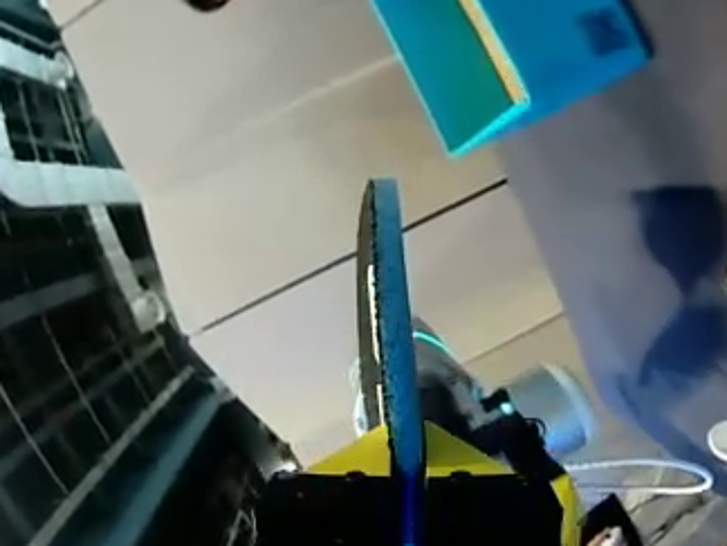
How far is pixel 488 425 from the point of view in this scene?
0.275m

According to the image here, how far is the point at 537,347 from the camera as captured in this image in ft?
6.923

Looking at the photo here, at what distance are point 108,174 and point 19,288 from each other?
2.206m

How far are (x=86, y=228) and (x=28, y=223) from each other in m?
1.040

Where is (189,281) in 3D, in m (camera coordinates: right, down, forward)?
(-0.683, 0.039, 1.767)

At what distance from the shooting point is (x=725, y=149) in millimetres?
306

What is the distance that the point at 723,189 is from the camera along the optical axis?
0.332m

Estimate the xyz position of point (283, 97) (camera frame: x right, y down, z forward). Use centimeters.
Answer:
(-32.8, -69.2, 178.1)

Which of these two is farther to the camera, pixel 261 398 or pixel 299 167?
pixel 261 398

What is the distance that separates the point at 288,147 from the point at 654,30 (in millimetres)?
1592

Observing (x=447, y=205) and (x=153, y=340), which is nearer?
(x=447, y=205)

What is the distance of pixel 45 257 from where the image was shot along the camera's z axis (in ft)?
15.378

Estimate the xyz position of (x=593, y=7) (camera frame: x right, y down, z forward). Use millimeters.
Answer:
(201, -237, 337)

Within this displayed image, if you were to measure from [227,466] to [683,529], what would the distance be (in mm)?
6647

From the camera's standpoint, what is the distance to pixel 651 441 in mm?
771

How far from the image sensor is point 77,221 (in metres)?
5.390

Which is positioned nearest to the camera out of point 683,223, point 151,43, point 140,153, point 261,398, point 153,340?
point 683,223

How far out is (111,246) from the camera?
561.3cm

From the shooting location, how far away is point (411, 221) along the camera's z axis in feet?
5.671

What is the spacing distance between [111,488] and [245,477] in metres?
2.448

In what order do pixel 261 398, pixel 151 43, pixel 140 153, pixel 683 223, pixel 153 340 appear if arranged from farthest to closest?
1. pixel 153 340
2. pixel 261 398
3. pixel 140 153
4. pixel 151 43
5. pixel 683 223

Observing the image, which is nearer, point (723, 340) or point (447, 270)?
point (723, 340)

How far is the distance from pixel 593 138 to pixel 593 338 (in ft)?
1.635
